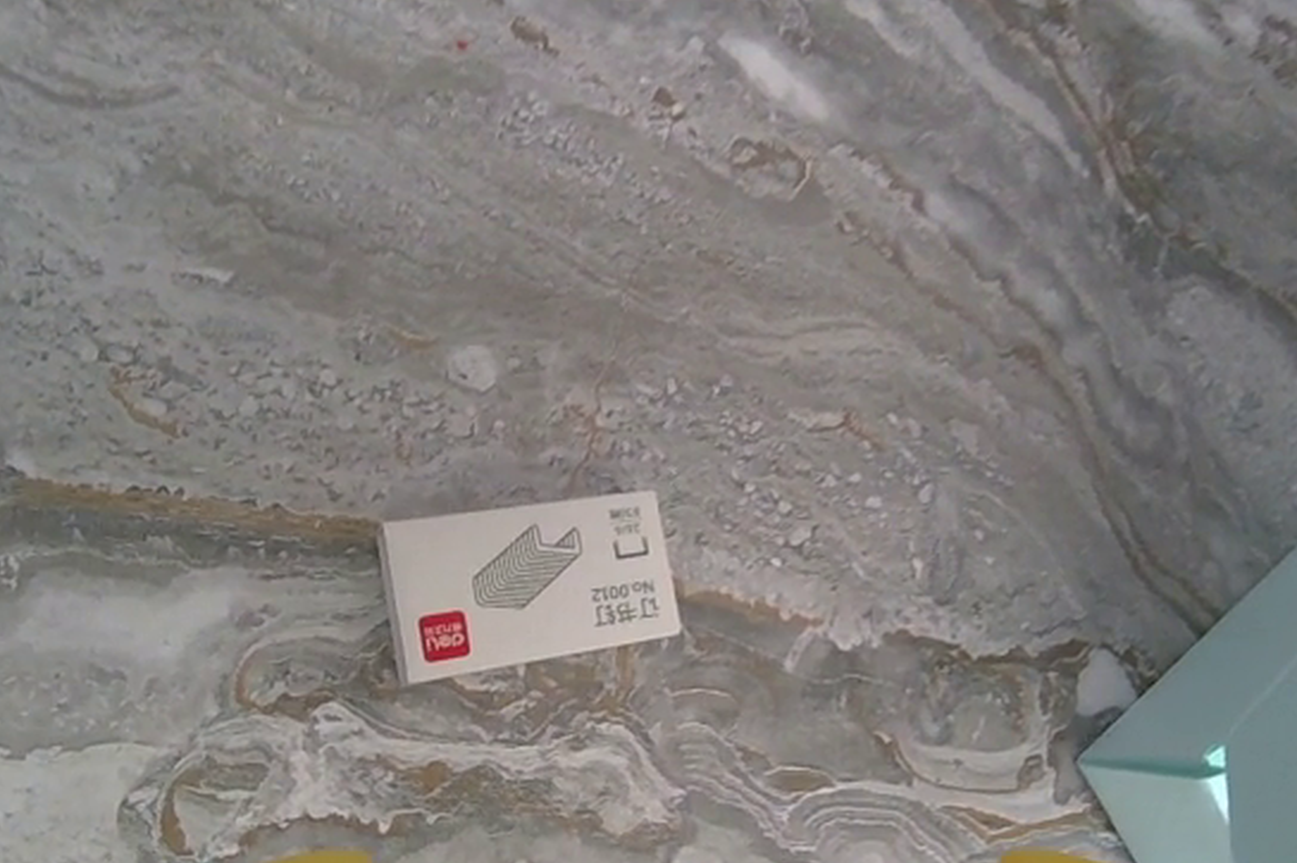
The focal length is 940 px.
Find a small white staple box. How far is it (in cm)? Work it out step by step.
Location: (544, 580)
Endpoints: (390, 604), (665, 558)
Size in pixels = √((665 - 390)² + (604 - 558)²) = 279 px
Physical size ≈ 5.4 cm
Distance = focal length × physical size / size in pixels = 940 × 5.4 / 279 = 18.2 cm
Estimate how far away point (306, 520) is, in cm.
18.2
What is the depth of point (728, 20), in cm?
23.6
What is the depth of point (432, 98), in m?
0.204
